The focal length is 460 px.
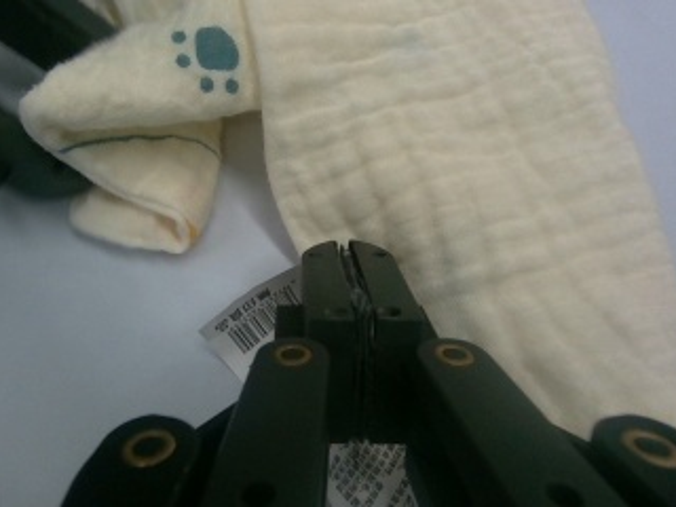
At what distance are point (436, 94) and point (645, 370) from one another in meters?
0.08

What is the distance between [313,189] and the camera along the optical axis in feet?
0.34

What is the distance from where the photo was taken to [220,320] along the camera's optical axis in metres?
0.10

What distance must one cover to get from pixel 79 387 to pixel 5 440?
19mm

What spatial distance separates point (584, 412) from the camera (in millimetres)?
97

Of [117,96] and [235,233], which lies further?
[235,233]

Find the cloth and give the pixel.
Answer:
(470,159)

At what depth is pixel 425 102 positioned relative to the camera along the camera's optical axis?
119 mm

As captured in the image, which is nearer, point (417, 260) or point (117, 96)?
point (117, 96)

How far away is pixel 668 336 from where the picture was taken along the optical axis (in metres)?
0.10

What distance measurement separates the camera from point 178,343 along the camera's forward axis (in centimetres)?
11.1

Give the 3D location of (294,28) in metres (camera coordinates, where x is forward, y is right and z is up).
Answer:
(0.096, -0.009, 0.048)

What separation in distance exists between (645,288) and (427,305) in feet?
0.17

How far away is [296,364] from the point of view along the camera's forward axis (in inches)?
2.49

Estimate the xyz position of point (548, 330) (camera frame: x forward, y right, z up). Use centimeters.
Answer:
(10.1, 4.4, -1.6)

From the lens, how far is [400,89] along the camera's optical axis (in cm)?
11.7

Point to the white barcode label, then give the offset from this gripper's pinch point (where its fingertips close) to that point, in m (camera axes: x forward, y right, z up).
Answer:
(248, 317), offset (-0.017, -0.019, -0.007)

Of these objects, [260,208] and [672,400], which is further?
[260,208]

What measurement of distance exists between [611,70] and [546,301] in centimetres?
9.7
